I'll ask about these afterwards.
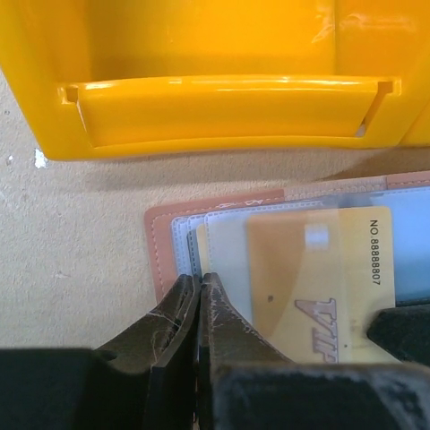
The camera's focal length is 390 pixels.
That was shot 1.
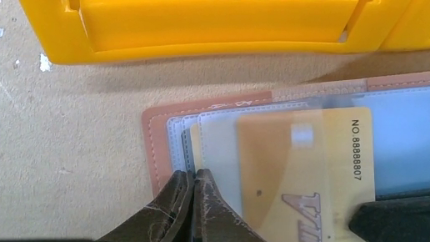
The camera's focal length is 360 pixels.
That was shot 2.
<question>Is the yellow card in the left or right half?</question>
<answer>Right.</answer>
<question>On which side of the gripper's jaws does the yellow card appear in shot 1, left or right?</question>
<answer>Right.</answer>
